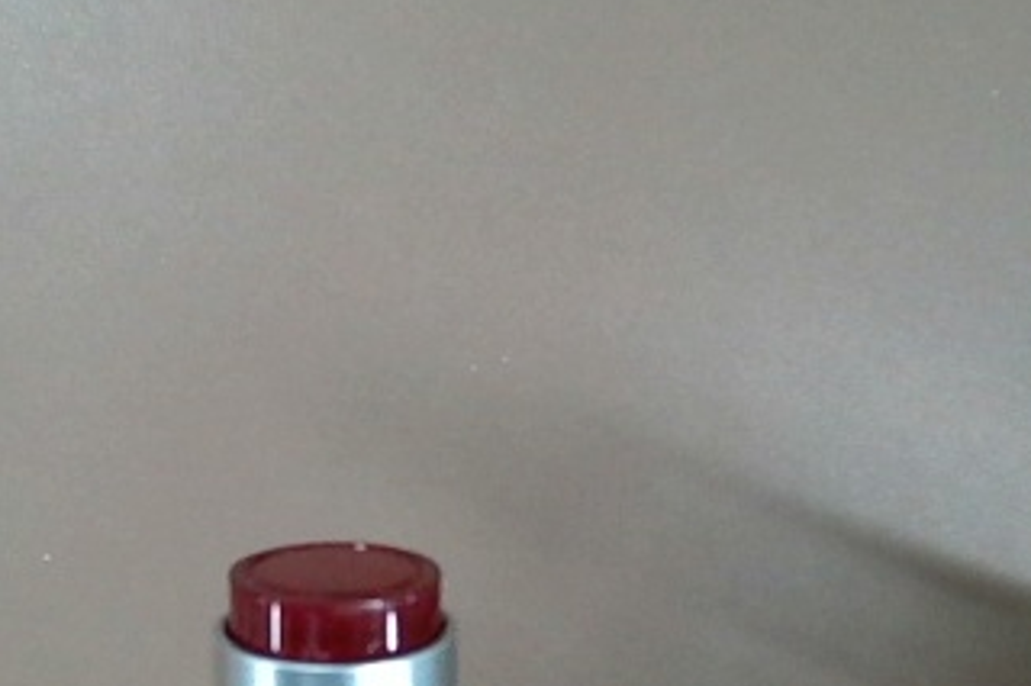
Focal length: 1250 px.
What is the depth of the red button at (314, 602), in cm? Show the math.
Real size: about 2.3 cm
Edge pixels: (230, 602), (439, 602)
Size in pixels = 439 - 230 = 209 px
Distance = focal length * real size / size in pixels = 1250 * 2.3 / 209 = 13.8 cm
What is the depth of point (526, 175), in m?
0.36
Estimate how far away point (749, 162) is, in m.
0.36
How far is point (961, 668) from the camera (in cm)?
40.2
